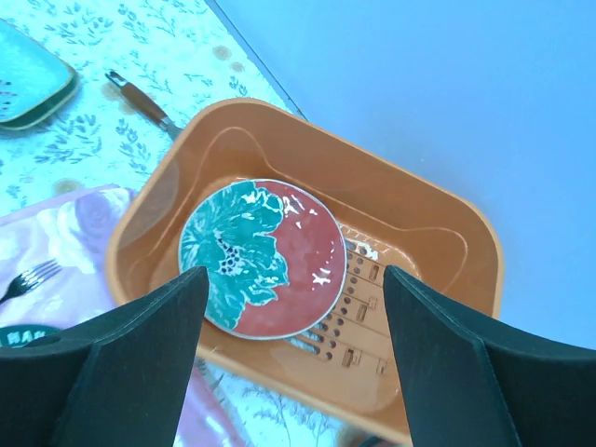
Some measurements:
(1) would 0.33 meters of forward travel leave the gripper short of the teal floral plate @ (267, 242)
A: No B: Yes
Solution: A
(2) Is the teal floral plate @ (267, 242) positioned to the left or right of the gripper in this frame?
A: left B: right
Solution: A
